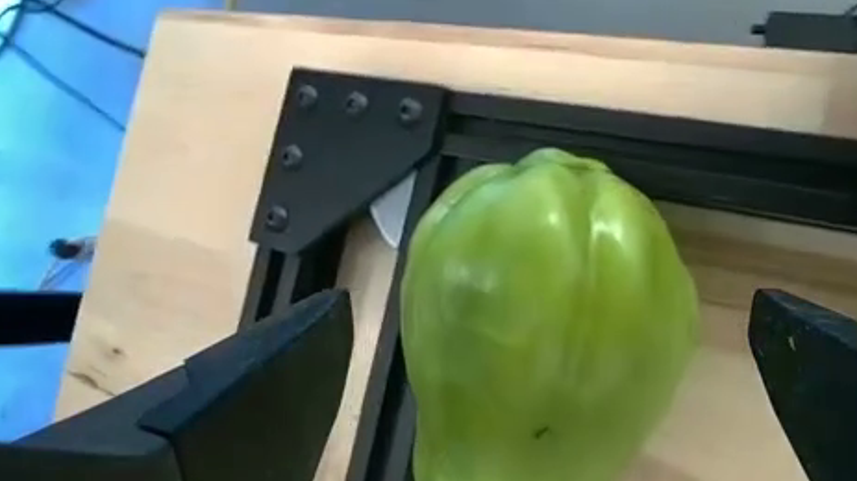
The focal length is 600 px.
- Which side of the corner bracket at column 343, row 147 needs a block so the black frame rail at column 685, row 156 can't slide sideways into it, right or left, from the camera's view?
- right
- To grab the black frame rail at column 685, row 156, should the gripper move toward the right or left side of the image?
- right
